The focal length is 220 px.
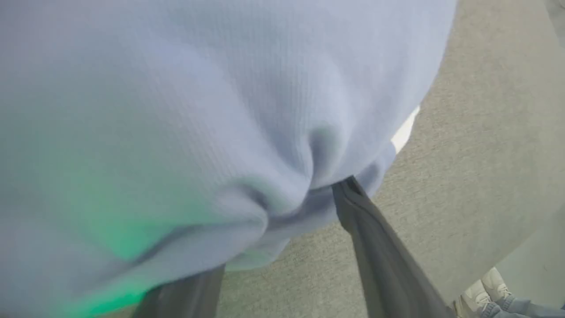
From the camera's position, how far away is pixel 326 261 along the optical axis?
137 millimetres

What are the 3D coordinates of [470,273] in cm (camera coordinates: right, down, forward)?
(17.0, 11.2, 18.5)

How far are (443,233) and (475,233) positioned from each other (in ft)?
0.15

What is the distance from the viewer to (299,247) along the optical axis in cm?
13.2

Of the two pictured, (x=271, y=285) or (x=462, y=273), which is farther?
(x=462, y=273)

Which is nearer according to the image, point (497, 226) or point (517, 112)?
point (497, 226)

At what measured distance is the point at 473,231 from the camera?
0.19m

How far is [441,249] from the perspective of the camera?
0.562 ft

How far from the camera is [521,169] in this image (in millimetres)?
222

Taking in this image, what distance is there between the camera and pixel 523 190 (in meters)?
0.22

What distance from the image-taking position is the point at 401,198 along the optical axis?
163 mm

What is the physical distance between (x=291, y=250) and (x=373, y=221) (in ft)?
0.24

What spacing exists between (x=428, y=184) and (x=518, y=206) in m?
0.14

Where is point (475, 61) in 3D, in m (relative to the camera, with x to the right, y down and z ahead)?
(0.201, -0.094, 0.217)

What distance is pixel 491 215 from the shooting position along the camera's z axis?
0.20 metres

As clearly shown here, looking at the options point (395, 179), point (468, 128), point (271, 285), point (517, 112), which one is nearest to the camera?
point (271, 285)

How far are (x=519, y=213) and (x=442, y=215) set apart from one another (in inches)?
4.99

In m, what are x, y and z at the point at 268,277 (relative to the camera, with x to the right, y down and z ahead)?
(-0.009, 0.074, 0.124)

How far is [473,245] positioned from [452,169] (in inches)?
2.90

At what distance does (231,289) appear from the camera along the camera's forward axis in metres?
0.12

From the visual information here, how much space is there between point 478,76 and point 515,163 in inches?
4.07

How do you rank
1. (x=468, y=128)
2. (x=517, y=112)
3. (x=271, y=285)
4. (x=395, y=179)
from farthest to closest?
(x=517, y=112), (x=468, y=128), (x=395, y=179), (x=271, y=285)
